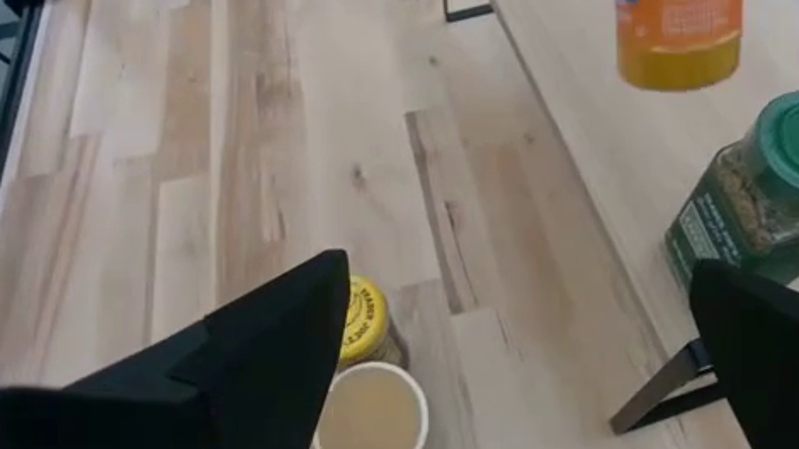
**What's the left-right, up-down, front-back correction to get the jaws on the lid at (369, 315) in millimetres? Format: JSON Positive means right and down and forward.**
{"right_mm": -67, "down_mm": 117, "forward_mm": 161}

**how much to nudge the hand left or right for the jar at (793, 186)
Give it in millimetres. Format: JSON Use signs: + is right.**
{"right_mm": 90}

**What is the projected distance from the fingertips to the jar at (793, 186) along the approach direction in millimetres? Format: JSON**
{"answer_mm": 66}

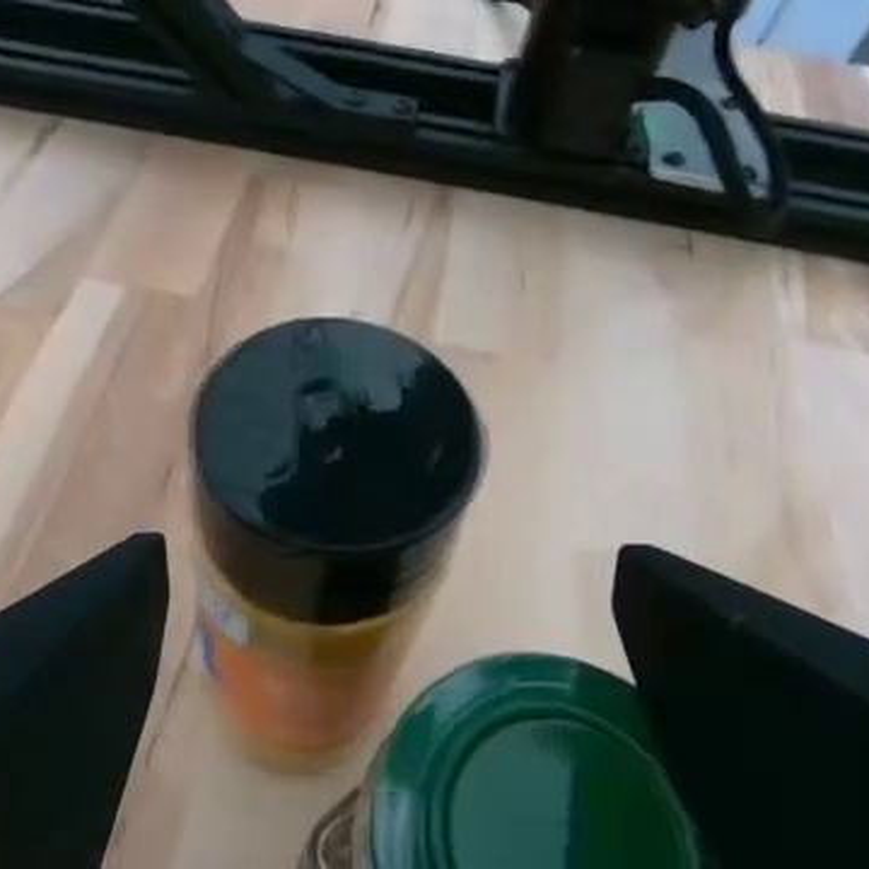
**What's the left-right, up-down, front-back correction to get the jaws on the dark-lidded orange jar at (336, 435) in millimetres? Format: JSON Count right and down and forward as positive.**
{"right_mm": -9, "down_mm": -16, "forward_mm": 12}

**how much to nudge the hand left or right for the green-lidded jar at (515, 776)
Give it in millimetres. Format: JSON Use signs: + is right.**
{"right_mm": 11}

